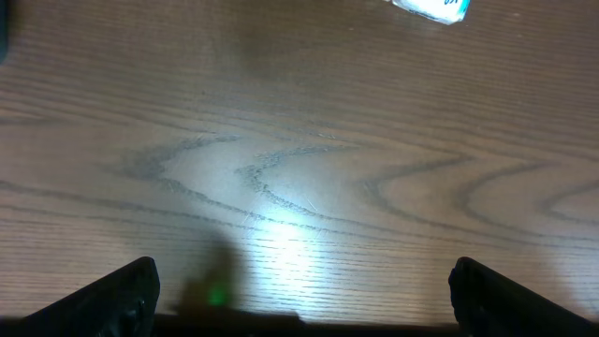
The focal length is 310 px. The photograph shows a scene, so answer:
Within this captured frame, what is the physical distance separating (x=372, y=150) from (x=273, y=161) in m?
0.09

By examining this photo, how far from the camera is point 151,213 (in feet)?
0.90

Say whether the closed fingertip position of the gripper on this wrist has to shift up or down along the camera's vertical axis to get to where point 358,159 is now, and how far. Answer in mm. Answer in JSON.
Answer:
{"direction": "up", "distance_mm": 43}

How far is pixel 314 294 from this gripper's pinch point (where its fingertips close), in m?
0.24

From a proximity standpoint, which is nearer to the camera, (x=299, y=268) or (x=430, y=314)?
(x=299, y=268)

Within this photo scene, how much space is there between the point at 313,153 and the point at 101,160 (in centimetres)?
18.1

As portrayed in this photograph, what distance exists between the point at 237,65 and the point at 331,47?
79 millimetres

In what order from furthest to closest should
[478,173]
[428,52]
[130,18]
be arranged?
[478,173] → [428,52] → [130,18]

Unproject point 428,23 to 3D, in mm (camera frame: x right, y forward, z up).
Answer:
(106, 252, 121)

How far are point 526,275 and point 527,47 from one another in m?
0.24

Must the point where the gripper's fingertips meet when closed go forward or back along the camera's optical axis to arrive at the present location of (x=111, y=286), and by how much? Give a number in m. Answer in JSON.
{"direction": "back", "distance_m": 0.018}

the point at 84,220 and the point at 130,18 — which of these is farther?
the point at 84,220

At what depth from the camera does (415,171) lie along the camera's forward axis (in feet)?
0.94

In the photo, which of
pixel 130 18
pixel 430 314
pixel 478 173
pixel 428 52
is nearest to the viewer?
pixel 130 18

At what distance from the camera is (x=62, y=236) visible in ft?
0.89

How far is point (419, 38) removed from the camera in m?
0.25

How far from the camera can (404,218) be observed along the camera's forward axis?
0.30 meters

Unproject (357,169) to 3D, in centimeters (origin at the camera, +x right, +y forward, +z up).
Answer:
(5.2, 28.1, -0.1)

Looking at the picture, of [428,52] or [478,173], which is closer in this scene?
[428,52]

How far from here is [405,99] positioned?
26.7cm

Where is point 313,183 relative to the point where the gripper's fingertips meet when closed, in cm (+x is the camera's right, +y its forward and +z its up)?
(1.2, 18.5, 2.1)

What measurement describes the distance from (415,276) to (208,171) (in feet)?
0.78

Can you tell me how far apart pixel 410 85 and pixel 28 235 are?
14.26 inches

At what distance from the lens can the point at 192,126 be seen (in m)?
0.26

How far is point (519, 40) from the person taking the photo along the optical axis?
0.864ft

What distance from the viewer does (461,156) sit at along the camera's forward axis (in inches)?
11.34

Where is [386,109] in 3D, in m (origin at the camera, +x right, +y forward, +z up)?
(0.075, 0.268, 0.052)
